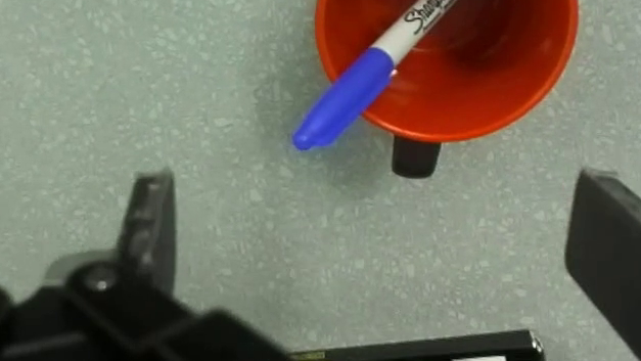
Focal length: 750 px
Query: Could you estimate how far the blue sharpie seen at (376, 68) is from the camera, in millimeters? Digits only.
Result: 276
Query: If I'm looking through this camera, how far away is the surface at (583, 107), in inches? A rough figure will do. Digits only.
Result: 14
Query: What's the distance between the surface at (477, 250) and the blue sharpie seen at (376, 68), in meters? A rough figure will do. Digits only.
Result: 0.16
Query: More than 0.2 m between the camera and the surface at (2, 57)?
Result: Yes
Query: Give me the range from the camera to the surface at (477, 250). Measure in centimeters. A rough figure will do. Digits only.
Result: 40
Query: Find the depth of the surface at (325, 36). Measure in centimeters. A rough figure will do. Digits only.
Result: 28
